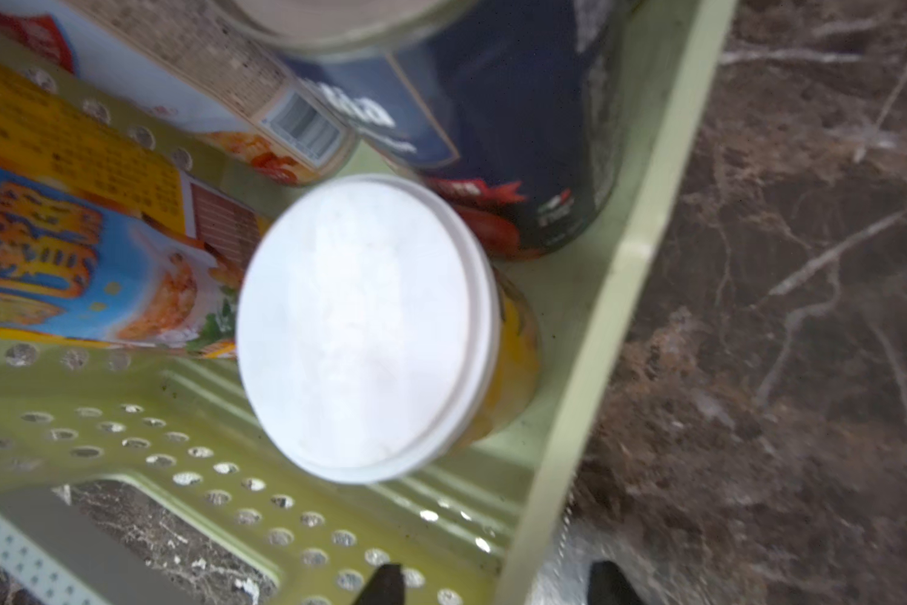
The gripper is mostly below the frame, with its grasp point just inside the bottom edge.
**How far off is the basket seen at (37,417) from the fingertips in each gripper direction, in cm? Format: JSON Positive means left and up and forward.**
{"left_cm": 16.8, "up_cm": 0.2, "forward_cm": 6.1}

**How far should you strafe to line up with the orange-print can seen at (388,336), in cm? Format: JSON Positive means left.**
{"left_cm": 2.3}

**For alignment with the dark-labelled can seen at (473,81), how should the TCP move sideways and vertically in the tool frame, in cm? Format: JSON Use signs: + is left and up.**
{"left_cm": 0.4, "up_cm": 9.6}

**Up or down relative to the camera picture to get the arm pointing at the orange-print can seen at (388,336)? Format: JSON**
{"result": "up"}

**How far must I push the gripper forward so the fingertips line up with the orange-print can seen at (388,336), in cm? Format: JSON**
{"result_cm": 1.8}

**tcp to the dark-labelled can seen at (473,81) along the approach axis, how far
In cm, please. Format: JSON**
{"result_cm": 2.0}

